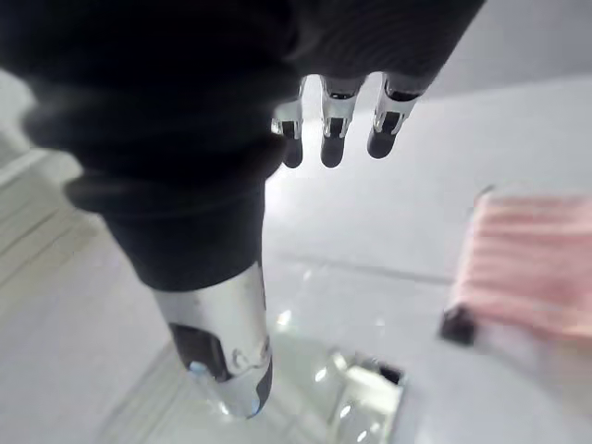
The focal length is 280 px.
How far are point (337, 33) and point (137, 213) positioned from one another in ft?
0.16

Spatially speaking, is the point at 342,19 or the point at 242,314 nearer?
the point at 342,19

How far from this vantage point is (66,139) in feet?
0.15

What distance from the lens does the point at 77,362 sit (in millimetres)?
958

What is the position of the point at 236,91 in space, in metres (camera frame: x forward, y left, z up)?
(0.046, 0.009, 0.023)

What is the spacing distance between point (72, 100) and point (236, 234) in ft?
0.12

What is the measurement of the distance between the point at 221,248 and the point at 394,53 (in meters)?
0.06

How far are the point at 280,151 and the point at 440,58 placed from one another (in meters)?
0.04

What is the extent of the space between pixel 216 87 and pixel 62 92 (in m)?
0.02

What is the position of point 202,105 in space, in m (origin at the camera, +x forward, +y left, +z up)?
(0.044, 0.014, 0.020)

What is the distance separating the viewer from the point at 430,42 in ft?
0.18

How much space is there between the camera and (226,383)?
0.276ft

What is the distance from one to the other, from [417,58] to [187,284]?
0.234ft

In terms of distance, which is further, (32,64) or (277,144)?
(277,144)

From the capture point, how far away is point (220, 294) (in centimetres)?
7.1

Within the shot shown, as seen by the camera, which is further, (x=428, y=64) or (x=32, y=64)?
(x=428, y=64)

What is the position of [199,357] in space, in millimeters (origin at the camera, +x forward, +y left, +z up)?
(77, 25, -34)

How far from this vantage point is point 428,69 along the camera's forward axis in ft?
0.22

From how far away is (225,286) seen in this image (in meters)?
0.07

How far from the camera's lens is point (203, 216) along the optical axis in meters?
0.06

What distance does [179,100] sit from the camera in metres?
0.04
